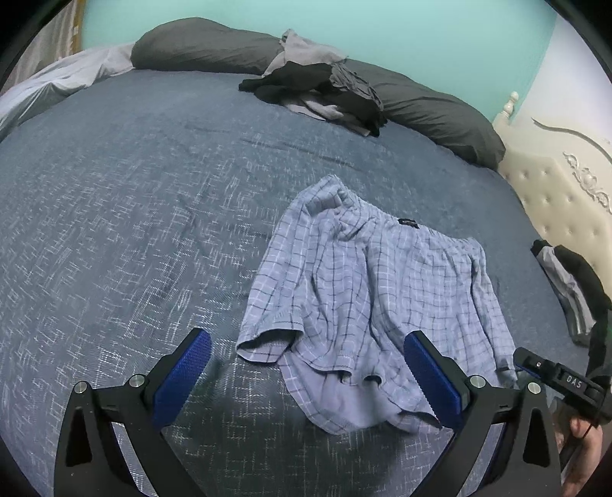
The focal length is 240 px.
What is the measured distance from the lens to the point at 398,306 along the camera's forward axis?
19.3cm

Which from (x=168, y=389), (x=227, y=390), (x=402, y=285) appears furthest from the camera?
(x=402, y=285)

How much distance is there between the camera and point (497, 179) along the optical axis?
83.2 cm

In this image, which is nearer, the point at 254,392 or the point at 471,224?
the point at 254,392

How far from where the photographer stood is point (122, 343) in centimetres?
12.3

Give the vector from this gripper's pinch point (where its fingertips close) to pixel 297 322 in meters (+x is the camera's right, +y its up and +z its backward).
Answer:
(-0.006, -0.003, -0.010)

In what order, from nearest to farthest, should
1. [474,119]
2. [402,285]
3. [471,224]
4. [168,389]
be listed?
[168,389], [402,285], [471,224], [474,119]

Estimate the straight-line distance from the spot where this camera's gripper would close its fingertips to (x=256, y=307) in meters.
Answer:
0.059

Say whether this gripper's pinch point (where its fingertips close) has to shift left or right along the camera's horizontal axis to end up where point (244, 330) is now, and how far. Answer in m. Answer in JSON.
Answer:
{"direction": "left", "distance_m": 0.041}

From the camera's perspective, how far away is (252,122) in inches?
15.15

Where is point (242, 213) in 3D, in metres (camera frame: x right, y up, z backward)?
(-0.067, 0.050, -0.236)

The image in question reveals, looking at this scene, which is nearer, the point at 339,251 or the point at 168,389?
the point at 168,389

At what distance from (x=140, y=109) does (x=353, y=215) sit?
49.5 cm

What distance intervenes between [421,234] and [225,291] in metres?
0.259

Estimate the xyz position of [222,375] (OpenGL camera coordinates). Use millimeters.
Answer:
(-57, -77, -137)

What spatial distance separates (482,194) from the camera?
619 mm

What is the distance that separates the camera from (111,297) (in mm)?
139

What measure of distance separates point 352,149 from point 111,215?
434mm

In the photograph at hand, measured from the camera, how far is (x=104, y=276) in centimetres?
14.5

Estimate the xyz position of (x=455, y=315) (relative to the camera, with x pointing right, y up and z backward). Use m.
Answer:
(0.175, -0.065, -0.234)

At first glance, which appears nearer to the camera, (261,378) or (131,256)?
(261,378)

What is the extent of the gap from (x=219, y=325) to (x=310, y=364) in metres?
0.073

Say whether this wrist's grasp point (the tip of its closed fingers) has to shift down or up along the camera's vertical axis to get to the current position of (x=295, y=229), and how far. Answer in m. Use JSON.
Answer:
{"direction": "up", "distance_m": 0.064}

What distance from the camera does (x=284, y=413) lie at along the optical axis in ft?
0.437

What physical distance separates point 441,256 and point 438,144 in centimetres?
84.6

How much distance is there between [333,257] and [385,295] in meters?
0.067

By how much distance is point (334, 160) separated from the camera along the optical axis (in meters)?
0.370
